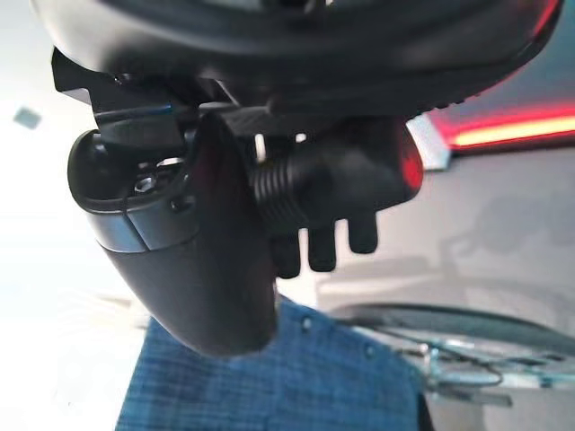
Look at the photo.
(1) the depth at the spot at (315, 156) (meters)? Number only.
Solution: 0.072
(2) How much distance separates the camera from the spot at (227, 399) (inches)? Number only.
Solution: 6.1
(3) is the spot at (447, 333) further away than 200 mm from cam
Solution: yes
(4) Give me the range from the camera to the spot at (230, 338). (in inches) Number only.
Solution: 3.1
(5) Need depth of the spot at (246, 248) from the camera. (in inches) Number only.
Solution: 2.8
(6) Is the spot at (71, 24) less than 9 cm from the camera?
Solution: yes
